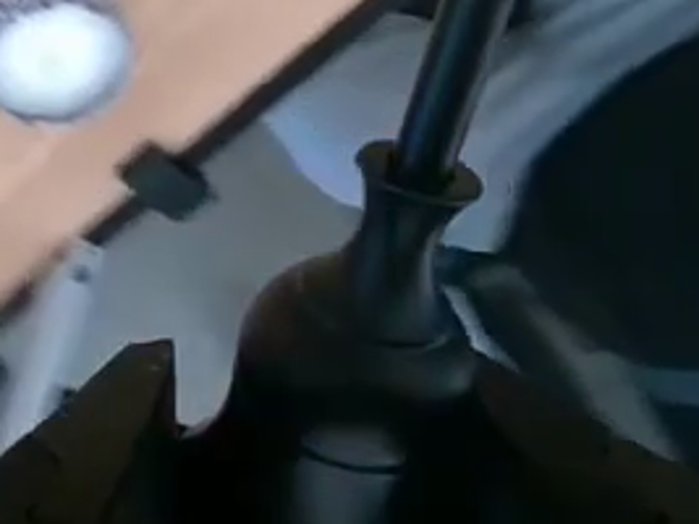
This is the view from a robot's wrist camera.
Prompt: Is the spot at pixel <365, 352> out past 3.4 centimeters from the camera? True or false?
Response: True.

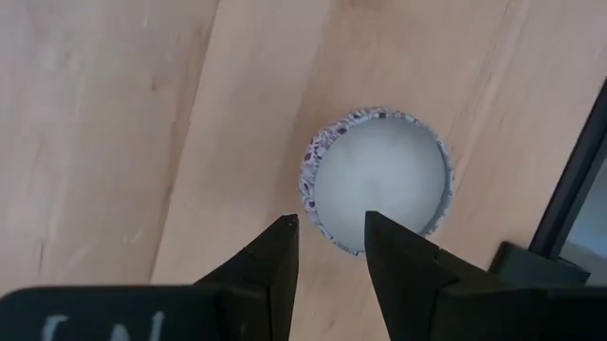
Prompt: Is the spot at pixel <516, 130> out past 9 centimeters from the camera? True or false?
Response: True.

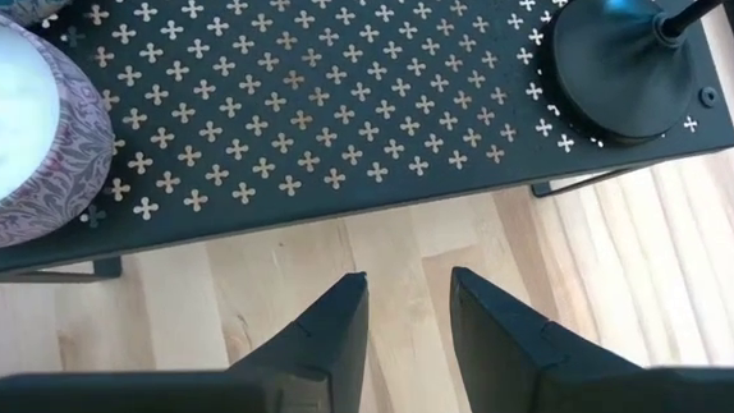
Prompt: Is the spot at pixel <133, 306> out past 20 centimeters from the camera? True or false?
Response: True.

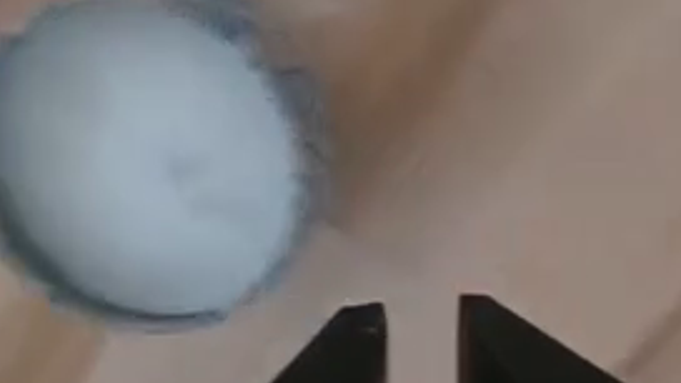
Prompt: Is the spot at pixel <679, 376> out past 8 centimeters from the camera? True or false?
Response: True.

